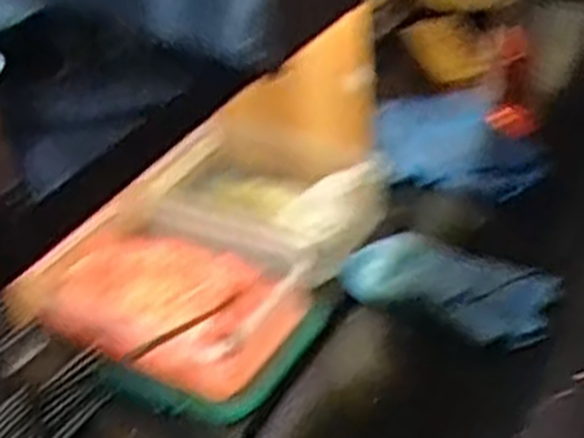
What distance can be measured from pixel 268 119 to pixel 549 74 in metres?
0.697

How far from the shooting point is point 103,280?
35.16 inches

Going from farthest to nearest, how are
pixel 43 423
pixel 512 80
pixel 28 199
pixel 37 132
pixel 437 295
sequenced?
pixel 512 80, pixel 437 295, pixel 43 423, pixel 37 132, pixel 28 199

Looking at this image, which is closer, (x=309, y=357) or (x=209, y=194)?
(x=309, y=357)

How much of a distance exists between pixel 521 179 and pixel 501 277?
0.817 feet

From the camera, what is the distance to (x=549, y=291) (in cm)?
89.4

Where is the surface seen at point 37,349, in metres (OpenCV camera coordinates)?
(-0.236, 0.122, 0.845)

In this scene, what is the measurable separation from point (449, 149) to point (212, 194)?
0.948 ft

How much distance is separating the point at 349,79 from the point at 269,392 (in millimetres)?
365

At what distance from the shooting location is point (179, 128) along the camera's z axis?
2.168 ft

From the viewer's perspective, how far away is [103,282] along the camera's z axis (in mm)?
891

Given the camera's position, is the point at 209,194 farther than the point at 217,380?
Yes

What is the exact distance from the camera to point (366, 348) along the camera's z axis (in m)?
0.909

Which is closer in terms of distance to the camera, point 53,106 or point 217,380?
point 53,106

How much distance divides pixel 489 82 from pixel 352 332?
426 mm

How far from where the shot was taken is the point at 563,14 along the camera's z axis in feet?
4.945

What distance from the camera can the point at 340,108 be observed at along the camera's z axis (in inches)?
39.76

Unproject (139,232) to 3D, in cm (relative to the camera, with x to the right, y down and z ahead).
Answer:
(-17.3, 1.6, 102.0)

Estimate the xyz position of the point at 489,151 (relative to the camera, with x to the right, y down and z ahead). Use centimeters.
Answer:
(23.9, -8.2, 106.2)

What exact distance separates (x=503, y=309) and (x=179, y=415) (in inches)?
12.83

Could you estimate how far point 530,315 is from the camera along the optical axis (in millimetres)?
866

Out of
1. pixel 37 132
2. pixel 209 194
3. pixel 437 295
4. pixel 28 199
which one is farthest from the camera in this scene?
pixel 209 194

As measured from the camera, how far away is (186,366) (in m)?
0.830
